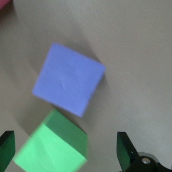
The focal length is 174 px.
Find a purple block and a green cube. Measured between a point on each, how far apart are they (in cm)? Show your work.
Purple block: at (68, 80), depth: about 18.2 cm
Green cube: at (51, 150), depth: about 19.4 cm
Difference in the image plane: about 8.1 cm
Depth difference = 19.4 - 18.2 = 1.2 cm
Distance = sqrt(difference in the image plane^2 + depth difference^2) = sqrt(8.1^2 + 1.2^2) = 8.2 cm
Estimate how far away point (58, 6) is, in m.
0.233
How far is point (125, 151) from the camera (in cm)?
11.5
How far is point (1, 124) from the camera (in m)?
0.258
